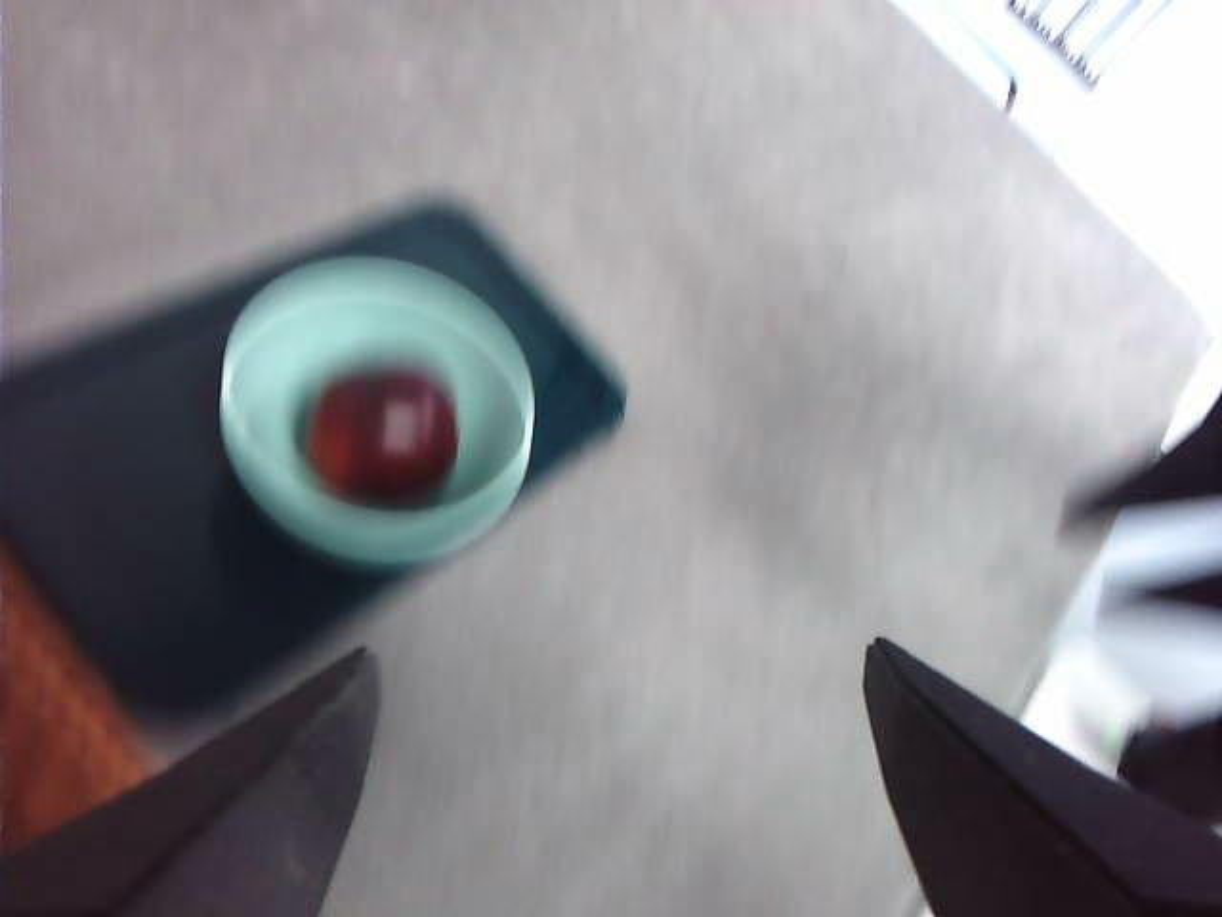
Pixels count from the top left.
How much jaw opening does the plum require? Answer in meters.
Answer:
0.061
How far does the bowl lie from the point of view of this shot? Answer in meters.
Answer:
0.378
